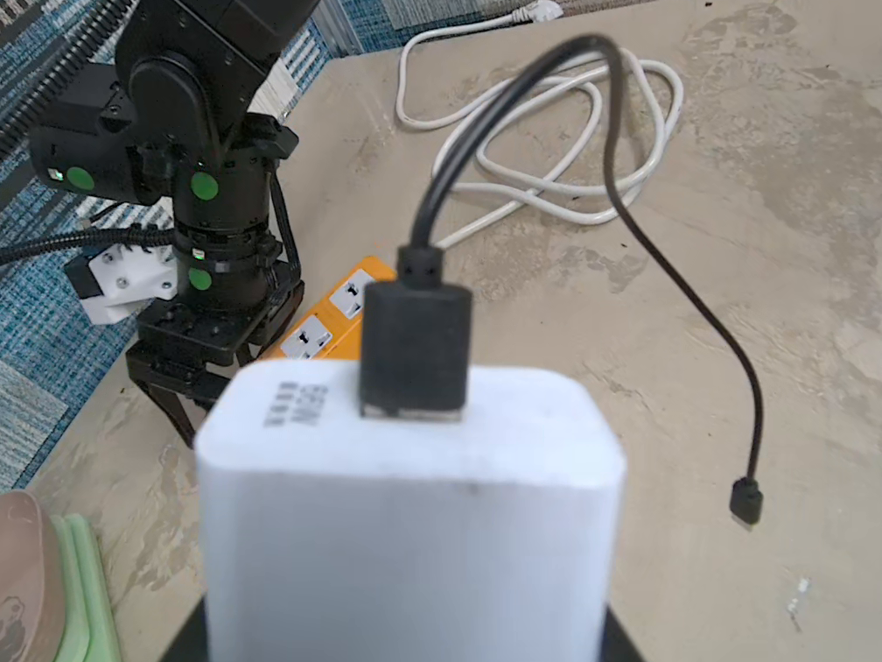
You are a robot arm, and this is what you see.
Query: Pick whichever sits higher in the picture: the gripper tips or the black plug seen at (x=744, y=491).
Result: The black plug seen at (x=744, y=491).
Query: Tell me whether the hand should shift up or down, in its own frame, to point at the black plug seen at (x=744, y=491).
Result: Down.
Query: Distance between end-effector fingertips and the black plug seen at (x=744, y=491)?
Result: 0.253 m.
